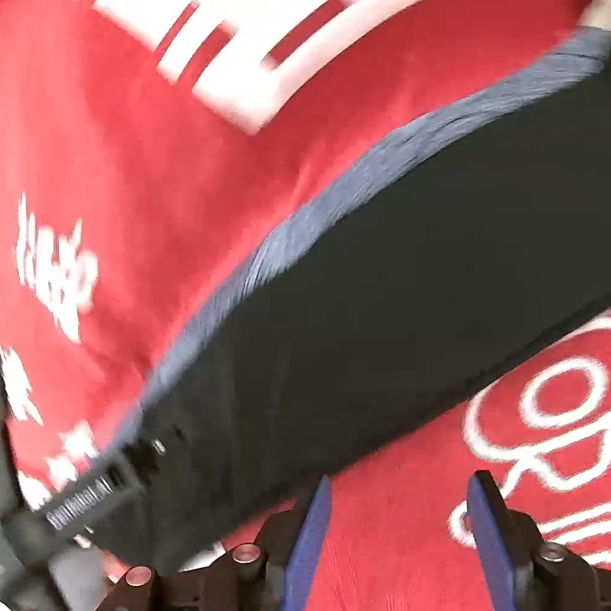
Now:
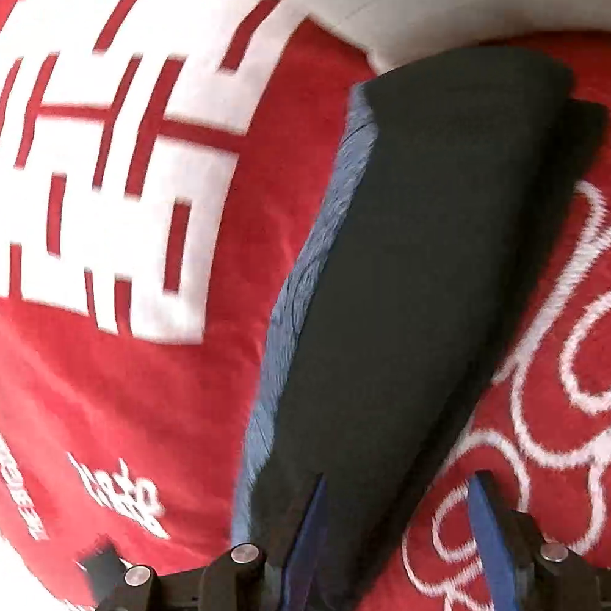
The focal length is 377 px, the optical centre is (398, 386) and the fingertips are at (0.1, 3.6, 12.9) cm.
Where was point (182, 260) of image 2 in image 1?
[299, 47]
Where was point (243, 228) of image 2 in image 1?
[377, 56]
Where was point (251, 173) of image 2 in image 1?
[424, 19]
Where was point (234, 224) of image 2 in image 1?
[372, 48]
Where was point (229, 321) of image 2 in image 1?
[297, 128]
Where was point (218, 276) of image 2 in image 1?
[320, 81]
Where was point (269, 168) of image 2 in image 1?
[442, 26]
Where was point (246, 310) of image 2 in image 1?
[323, 127]
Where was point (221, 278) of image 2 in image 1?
[322, 85]
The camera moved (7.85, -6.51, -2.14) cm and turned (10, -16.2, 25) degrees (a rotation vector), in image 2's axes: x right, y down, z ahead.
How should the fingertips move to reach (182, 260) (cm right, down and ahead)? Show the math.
Match in image 1: (299, 47)
Lens distortion: too large to triangulate
Estimated depth ≈ 26.6 cm
Right of the camera ≈ -18.1 cm
Down from the camera ≈ -10.5 cm
Offset = (right, down, depth) - fingertips = (-18.1, -10.5, 26.6) - (0.1, 3.6, 12.9) = (-18.2, -14.1, 13.7) cm
Between the fingers? no
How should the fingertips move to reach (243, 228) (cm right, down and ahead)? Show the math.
Match in image 1: (377, 56)
Lens distortion: too large to triangulate
Estimated depth ≈ 27.4 cm
Right of the camera ≈ -12.8 cm
Down from the camera ≈ -13.1 cm
Offset = (right, down, depth) - fingertips = (-12.8, -13.1, 27.4) - (0.1, 3.6, 12.9) = (-12.9, -16.7, 14.5) cm
Between the fingers? no
